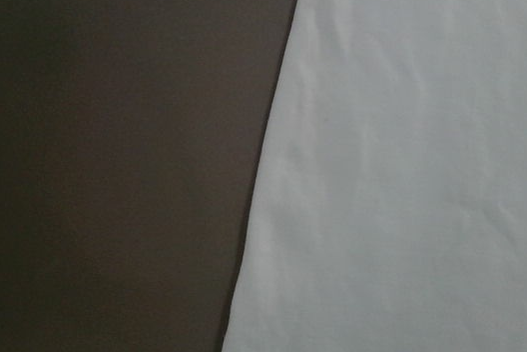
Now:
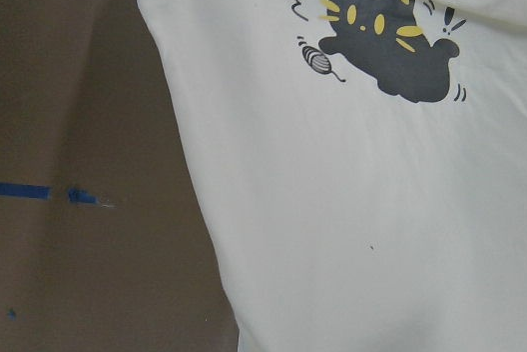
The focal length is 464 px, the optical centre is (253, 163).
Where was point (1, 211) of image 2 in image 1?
out of view
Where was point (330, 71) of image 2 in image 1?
out of view
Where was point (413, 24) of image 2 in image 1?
out of view
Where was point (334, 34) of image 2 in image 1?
out of view
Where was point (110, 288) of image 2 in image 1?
out of view
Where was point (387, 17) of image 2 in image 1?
out of view
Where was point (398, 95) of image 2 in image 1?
out of view
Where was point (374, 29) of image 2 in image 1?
out of view
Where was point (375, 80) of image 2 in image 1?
out of view
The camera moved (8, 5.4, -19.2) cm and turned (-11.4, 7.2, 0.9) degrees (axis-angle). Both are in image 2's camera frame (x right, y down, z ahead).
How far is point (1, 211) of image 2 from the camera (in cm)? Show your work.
In image 1: out of view, so can't triangulate
Estimated depth: about 35.1 cm
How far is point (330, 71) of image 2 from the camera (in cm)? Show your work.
In image 1: out of view, so can't triangulate
Estimated depth: about 36.2 cm
